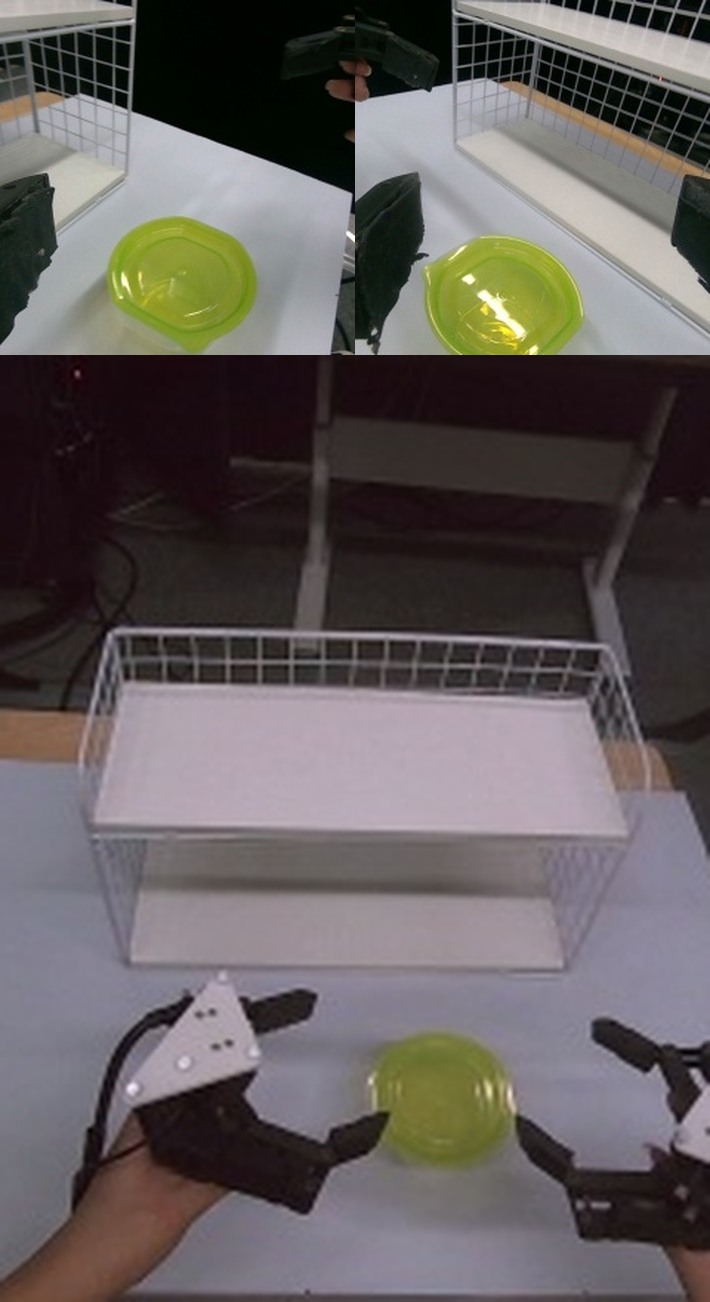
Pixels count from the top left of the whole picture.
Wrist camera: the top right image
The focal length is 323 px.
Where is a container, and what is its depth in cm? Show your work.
Location: (502, 294)
Endpoints: (425, 294), (578, 294)
Size in the image = 578 - 425 = 153 px
Real size ≈ 10.4 cm
Distance = focal length * real size / size in the image = 323 * 10.4 / 153 = 22.0 cm
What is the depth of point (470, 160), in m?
0.458
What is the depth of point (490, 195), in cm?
40.3
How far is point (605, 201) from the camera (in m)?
0.394
